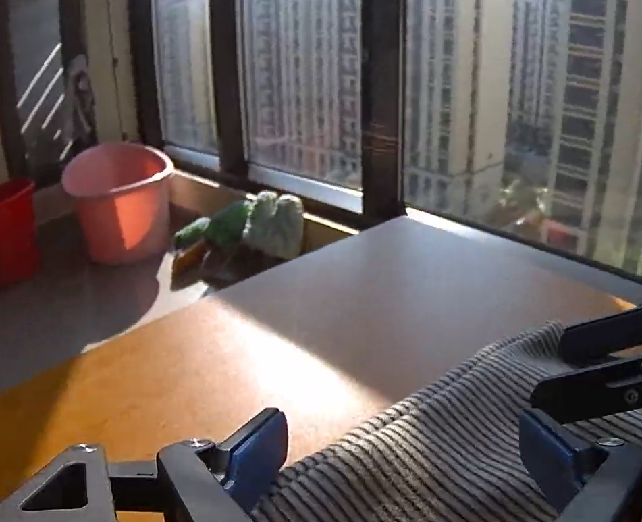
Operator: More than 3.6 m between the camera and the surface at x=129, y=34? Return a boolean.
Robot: false
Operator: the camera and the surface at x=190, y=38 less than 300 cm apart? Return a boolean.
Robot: true
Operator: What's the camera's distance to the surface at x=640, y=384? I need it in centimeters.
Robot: I'd estimate 14.8 cm.
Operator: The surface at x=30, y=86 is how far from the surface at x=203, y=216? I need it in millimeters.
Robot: About 989 mm, straight-line.
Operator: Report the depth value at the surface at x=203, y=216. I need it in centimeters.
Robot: About 186.3 cm.
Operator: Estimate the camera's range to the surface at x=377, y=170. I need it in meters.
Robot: Estimated at 1.256 m.
